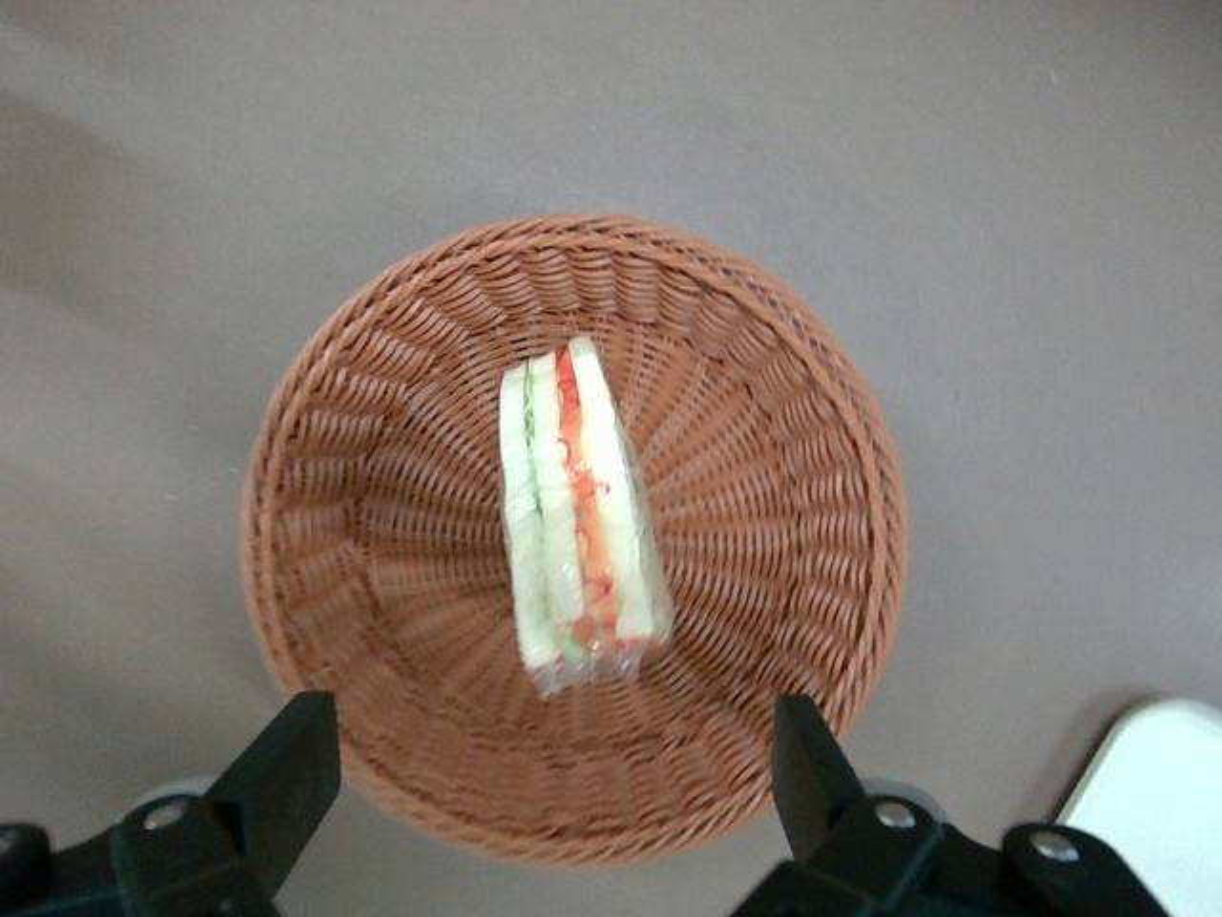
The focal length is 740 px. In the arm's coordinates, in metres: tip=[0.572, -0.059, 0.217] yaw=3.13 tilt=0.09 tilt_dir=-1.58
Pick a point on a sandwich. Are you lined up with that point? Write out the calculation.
Sandwich: at (581, 514)
Spot straight below the gripper: (579, 601)
Gap right in the image: about 0.001 m
Gap up in the image: about 0.028 m
Image right, in the arm's axes = (cos(yaw), sin(yaw)) = (cos(3.13), sin(3.13)) = (-1.000, 0.012)
Image up, in the arm's axes = (-sin(yaw), cos(yaw)) = (-0.012, -1.000)
Move = gap right * image right + gap up * image up = 0.001 * (-1.000, 0.012) + 0.028 * (-0.012, -1.000) = (-0.001, -0.028) m
Goal = tip + move = (0.572, -0.059) + (-0.001, -0.028) = (0.571, -0.087) m
Distance to move = sqrt((-0.001)^2 + (-0.028)^2) = 0.028 m
Lined up (within 0.02 m)? 0.028 >= 0.02, so no
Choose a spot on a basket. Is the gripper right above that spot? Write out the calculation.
Basket: at (764, 423)
Spot straight below the gripper: (579, 601)
Gap right in the image: about 0.086 m
Gap up in the image: about 0.058 m
Image right, in the arm's axes = (cos(yaw), sin(yaw)) = (cos(3.13), sin(3.13)) = (-1.000, 0.012)
Image up, in the arm's axes = (-sin(yaw), cos(yaw)) = (-0.012, -1.000)
Move = gap right * image right + gap up * image up = 0.086 * (-1.000, 0.012) + 0.058 * (-0.012, -1.000) = (-0.087, -0.057) m
Goal = tip + move = (0.572, -0.059) + (-0.087, -0.057) = (0.485, -0.116) m
Distance to move = sqrt((-0.087)^2 + (-0.057)^2) = 0.104 m
Lined up (within 0.02 m)? 0.104 >= 0.02, so no
